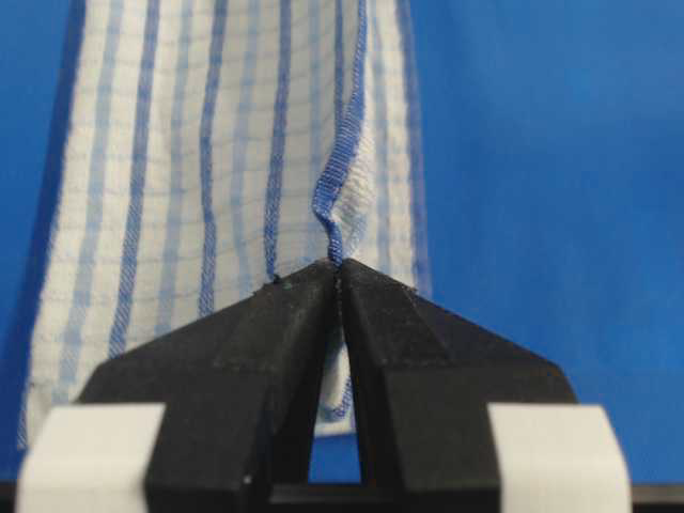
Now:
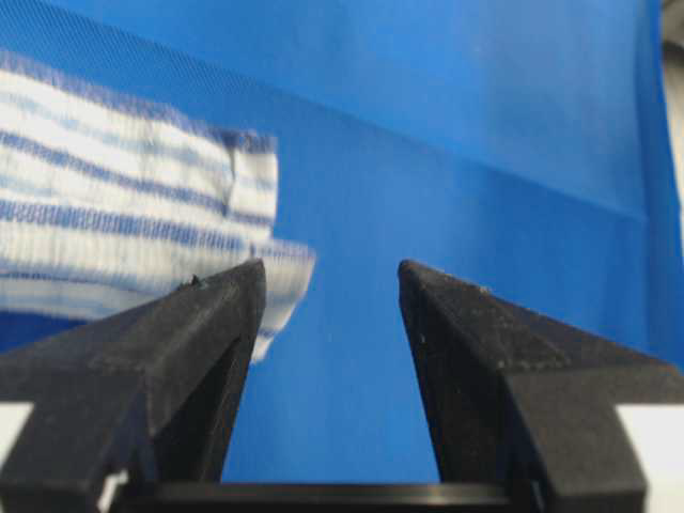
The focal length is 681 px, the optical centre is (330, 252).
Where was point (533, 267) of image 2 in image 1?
out of view
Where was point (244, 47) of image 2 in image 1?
out of view
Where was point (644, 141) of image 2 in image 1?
out of view
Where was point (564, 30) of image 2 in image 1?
out of view
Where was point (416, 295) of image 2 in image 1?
on the gripper
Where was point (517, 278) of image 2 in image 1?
out of view
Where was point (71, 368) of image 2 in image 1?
on the gripper
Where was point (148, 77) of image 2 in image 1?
out of view
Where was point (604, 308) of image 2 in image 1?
out of view
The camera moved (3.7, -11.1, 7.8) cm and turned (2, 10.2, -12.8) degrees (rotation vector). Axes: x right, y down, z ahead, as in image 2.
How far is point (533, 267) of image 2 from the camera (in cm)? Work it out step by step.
Match in image 1: out of view, so can't triangulate
Estimated depth: about 29.4 cm
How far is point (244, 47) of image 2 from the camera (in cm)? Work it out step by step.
Match in image 1: out of view, so can't triangulate
Estimated depth: about 26.4 cm
